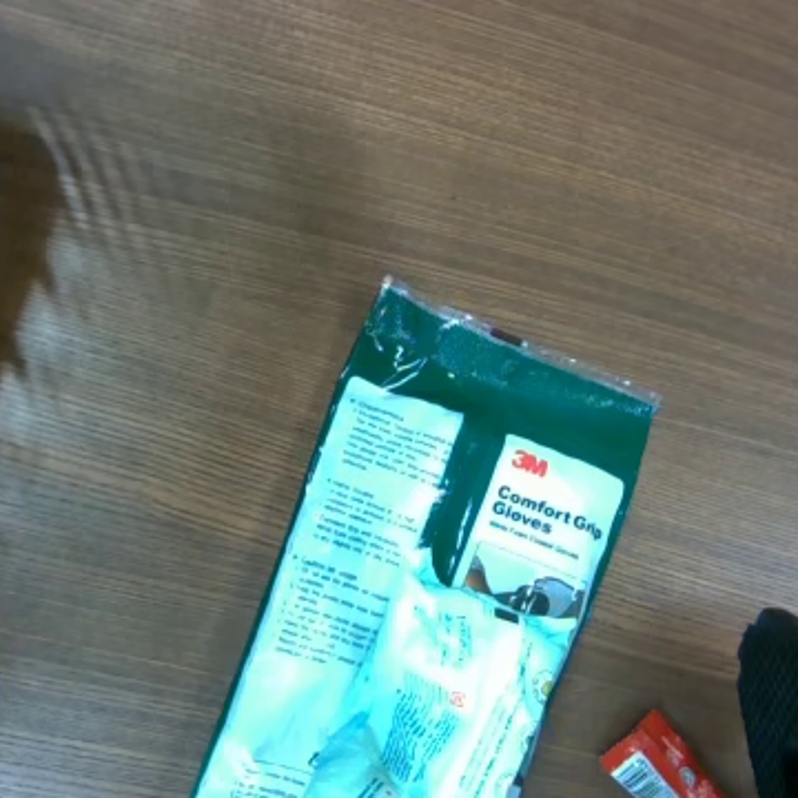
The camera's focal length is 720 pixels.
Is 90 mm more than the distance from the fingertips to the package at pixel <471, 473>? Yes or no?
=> no
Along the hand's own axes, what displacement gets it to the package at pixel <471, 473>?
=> 43 mm right; 87 mm down; 185 mm forward
